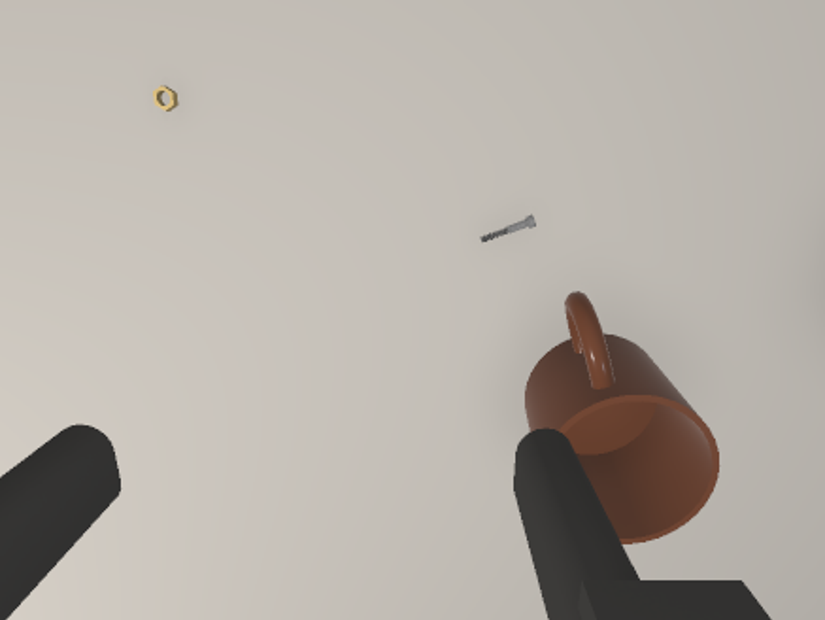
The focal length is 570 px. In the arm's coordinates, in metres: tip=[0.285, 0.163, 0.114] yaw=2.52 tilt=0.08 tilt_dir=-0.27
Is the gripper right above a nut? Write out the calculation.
Nut: pixel (159, 99)
Going straight down, the gripper lands at: (401, 284)
Gap right in the image: about -0.116 m
Gap up in the image: about 0.089 m
Image right, in the arm's axes = (cos(yaw), sin(yaw)) = (cos(2.52), sin(2.52)) = (-0.813, 0.582)
Image up, in the arm's axes = (-sin(yaw), cos(yaw)) = (-0.582, -0.813)
Move = gap right * image right + gap up * image up = -0.116 * (-0.813, 0.582) + 0.089 * (-0.582, -0.813) = (0.043, -0.140) m
Goal = tip + move = (0.285, 0.163) + (0.043, -0.140) = (0.328, 0.023) m
Length of the move = sqrt(0.043^2 + (-0.140)^2) = 0.146 m
Lined up (within 0.02 m)? 0.146 >= 0.02, so no
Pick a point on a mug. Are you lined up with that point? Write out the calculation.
Mug: pixel (623, 441)
Going straight down, the gripper lands at: (401, 284)
Gap right in the image: about 0.130 m
Gap up in the image: about -0.087 m
Image right, in the arm's axes = (cos(yaw), sin(yaw)) = (cos(2.52), sin(2.52)) = (-0.813, 0.582)
Image up, in the arm's axes = (-sin(yaw), cos(yaw)) = (-0.582, -0.813)
Move = gap right * image right + gap up * image up = 0.130 * (-0.813, 0.582) + (-0.087) * (-0.582, -0.813) = (-0.055, 0.146) m
Goal = tip + move = (0.285, 0.163) + (-0.055, 0.146) = (0.230, 0.309) m
Length of the move = sqrt((-0.055)^2 + 0.146^2) = 0.156 m
Lined up (within 0.02 m)? 0.156 >= 0.02, so no
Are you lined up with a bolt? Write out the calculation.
Bolt: pixel (510, 229)
Going straight down, the gripper lands at: (401, 284)
Gap right in the image: about 0.057 m
Gap up in the image: about 0.031 m
Image right, in the arm's axes = (cos(yaw), sin(yaw)) = (cos(2.52), sin(2.52)) = (-0.813, 0.582)
Image up, in the arm's axes = (-sin(yaw), cos(yaw)) = (-0.582, -0.813)
Move = gap right * image right + gap up * image up = 0.057 * (-0.813, 0.582) + 0.031 * (-0.582, -0.813) = (-0.064, 0.008) m
Goal = tip + move = (0.285, 0.163) + (-0.064, 0.008) = (0.221, 0.171) m
Length of the move = sqrt((-0.064)^2 + 0.008^2) = 0.064 m
Lined up (within 0.02 m)? 0.064 >= 0.02, so no
